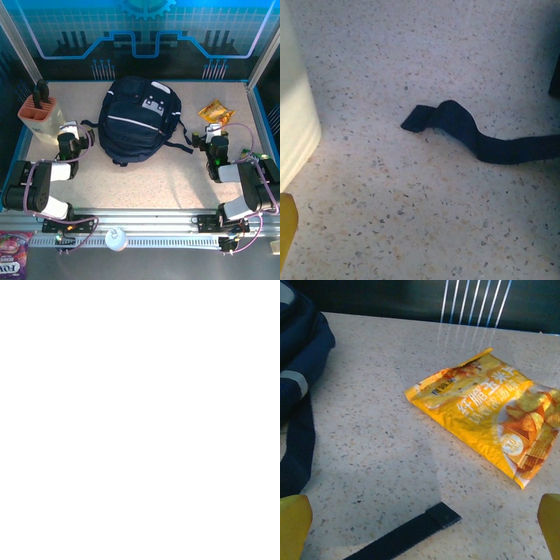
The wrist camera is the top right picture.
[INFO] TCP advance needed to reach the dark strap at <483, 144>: 11 cm
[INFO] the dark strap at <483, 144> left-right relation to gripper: Right
